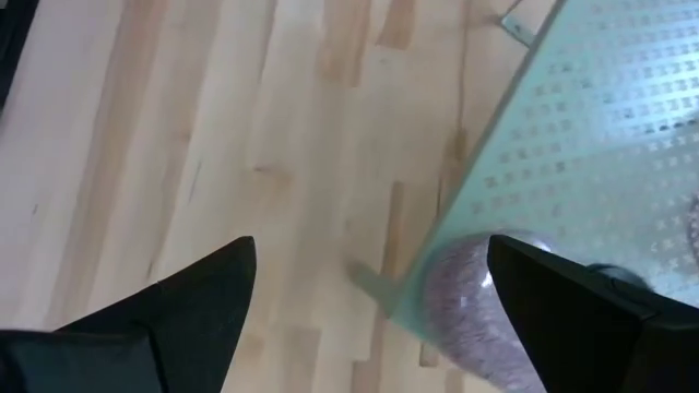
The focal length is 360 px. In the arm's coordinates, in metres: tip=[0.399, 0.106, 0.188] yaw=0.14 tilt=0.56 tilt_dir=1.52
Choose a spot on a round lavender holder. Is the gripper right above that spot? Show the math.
Round lavender holder: pixel (472, 331)
Going straight down, the gripper lands at: (333, 261)
Offset right in the picture: about 0.044 m
Offset up in the picture: about -0.028 m
Picture right, in the arm's axes = (cos(yaw), sin(yaw)) = (cos(0.14), sin(0.14)) = (0.990, 0.140)
Picture up, in the arm's axes = (-sin(yaw), cos(yaw)) = (-0.140, 0.990)
Move = offset right * picture right + offset up * picture up = 0.044 * (0.990, 0.140) + (-0.028) * (-0.140, 0.990) = (0.047, -0.022) m
Goal = tip + move = (0.399, 0.106) + (0.047, -0.022) = (0.446, 0.084) m
Length of the move = sqrt(0.047^2 + (-0.022)^2) = 0.052 m
Lined up (within 0.02 m)? 0.052 >= 0.02, so no
